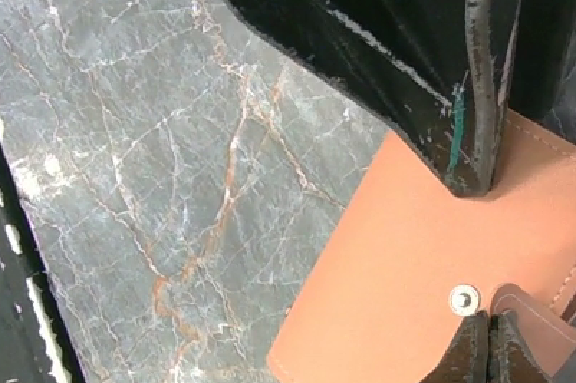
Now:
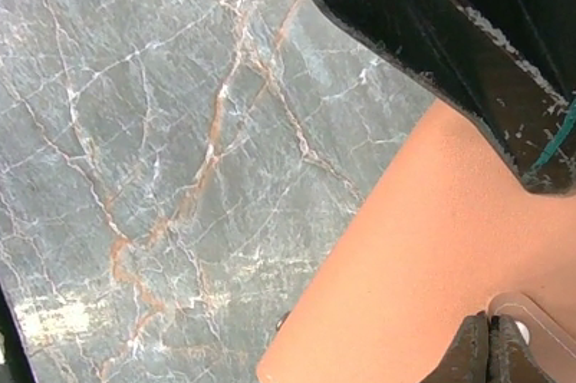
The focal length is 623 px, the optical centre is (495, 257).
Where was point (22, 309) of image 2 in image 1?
[84, 348]
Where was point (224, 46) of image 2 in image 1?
[232, 105]
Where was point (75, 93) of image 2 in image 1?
[119, 160]
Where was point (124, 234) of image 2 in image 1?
[162, 274]
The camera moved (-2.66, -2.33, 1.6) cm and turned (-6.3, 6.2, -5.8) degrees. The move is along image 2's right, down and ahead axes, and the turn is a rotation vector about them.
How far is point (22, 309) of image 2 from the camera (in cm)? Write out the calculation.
In image 1: (84, 348)
Lens distortion: too large to triangulate
Depth ≈ 19.3 cm
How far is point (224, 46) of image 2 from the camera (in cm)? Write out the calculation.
In image 1: (232, 105)
Lens distortion: small
Without the rotation = (232, 105) rotated by (6.3, -6.2, 5.8) degrees = (159, -13)
Parallax in x = 159 - 224 = -65 px
Pixels from centre = 159 - 495 = -336 px
Depth = (focal length · move right - pixels from centre · move ahead) / parallax = (623 · (-2.66) - (-336) · 1.6) / (-65) = (-1657.18 - (-537.6)) / (-65) = -1119.58 / (-65) = 17.2 cm
